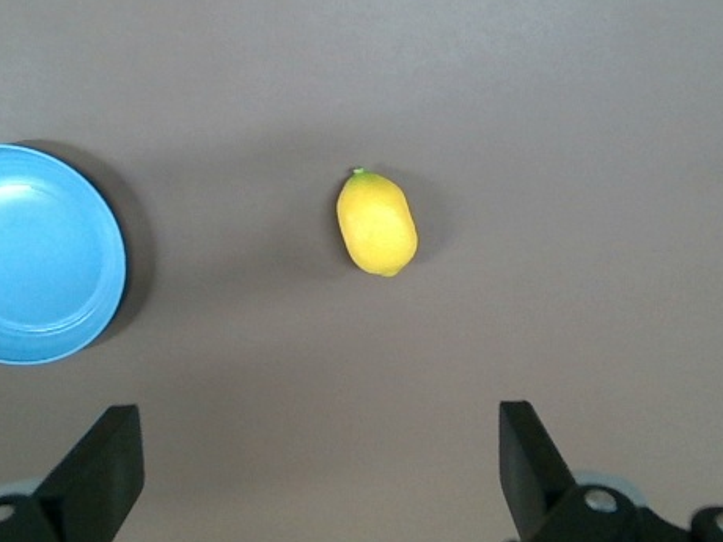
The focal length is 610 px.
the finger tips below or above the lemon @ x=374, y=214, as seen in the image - below
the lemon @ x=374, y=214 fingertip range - 31.7 centimeters
